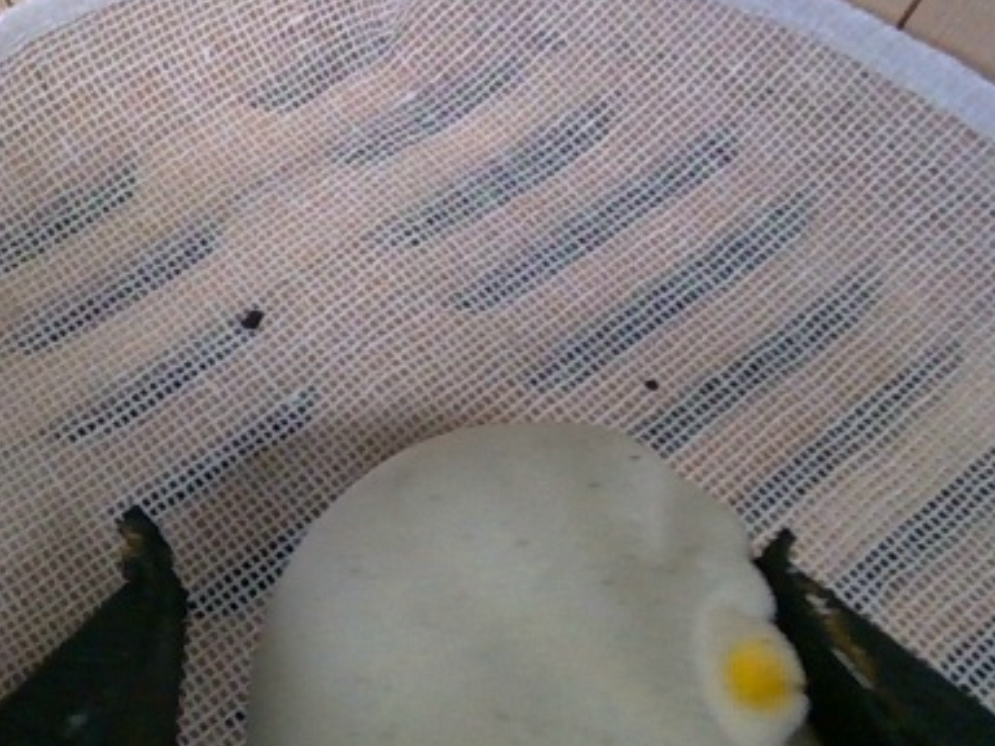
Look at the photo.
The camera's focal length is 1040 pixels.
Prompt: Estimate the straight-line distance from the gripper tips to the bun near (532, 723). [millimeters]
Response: 28 millimeters

